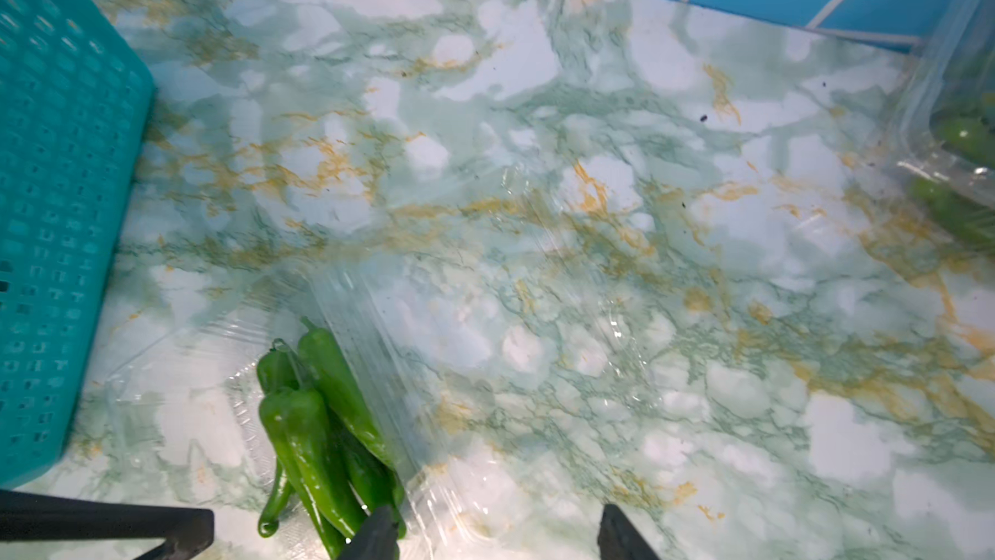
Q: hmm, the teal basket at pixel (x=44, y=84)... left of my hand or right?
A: left
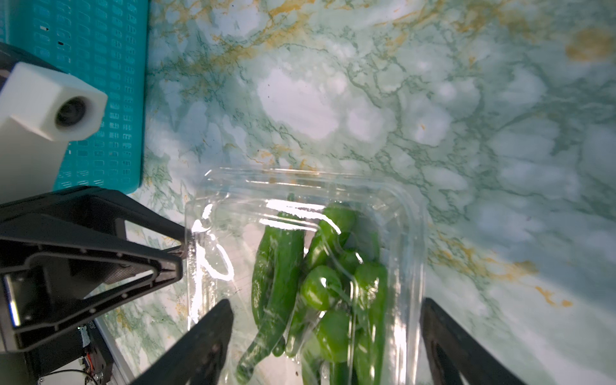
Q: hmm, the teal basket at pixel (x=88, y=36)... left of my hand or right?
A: left
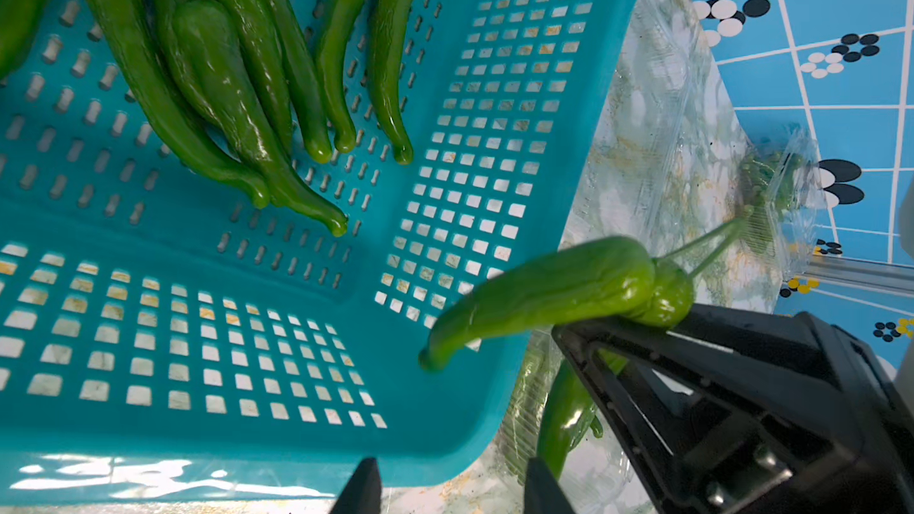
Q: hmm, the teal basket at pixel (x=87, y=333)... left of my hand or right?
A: left
